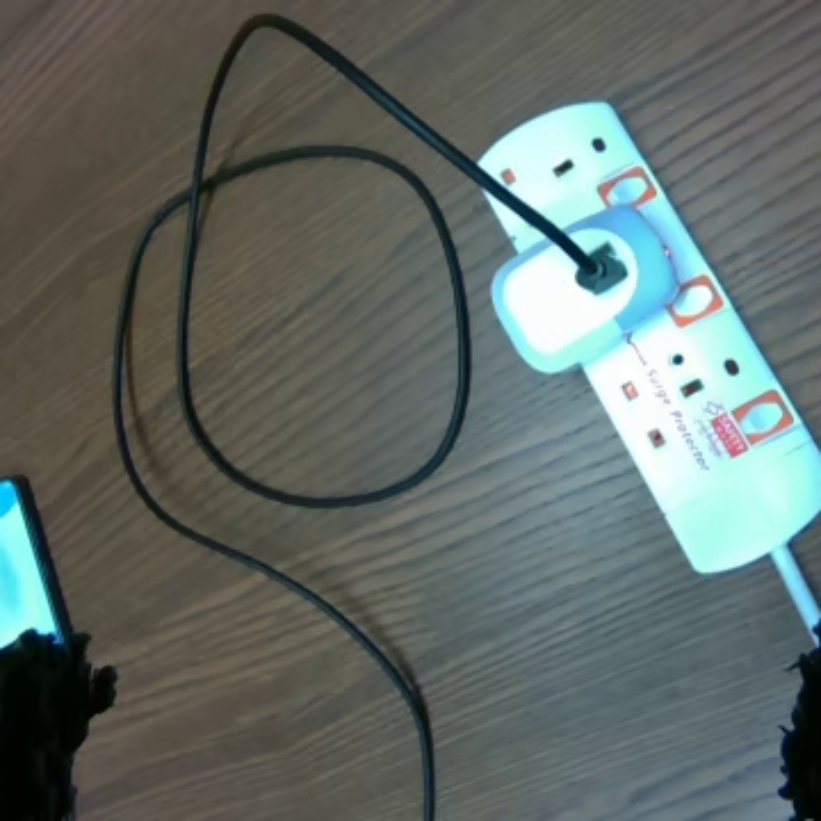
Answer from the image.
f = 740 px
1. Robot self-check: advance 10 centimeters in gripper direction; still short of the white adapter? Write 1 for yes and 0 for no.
1
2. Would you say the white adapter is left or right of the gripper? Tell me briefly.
Hmm, right.
